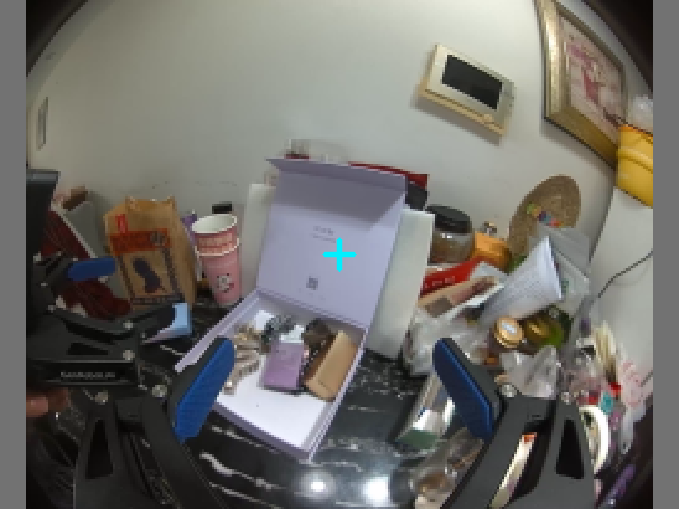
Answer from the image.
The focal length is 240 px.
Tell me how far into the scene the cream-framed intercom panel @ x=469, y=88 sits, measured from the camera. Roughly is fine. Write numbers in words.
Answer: Thirty-seven centimetres
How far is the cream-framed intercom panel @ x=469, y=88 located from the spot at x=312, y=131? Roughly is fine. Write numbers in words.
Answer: Thirty-nine centimetres
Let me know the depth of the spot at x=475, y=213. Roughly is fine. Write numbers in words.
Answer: Fifty-five centimetres
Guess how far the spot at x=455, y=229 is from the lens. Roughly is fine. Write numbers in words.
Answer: Forty-six centimetres
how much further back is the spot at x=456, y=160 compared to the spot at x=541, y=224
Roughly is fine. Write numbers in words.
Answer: Thirteen centimetres
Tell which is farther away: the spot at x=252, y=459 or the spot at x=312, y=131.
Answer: The spot at x=312, y=131
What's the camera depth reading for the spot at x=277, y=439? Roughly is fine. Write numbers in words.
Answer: Twenty-two centimetres
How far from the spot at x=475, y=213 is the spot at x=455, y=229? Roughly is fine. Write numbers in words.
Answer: Sixteen centimetres
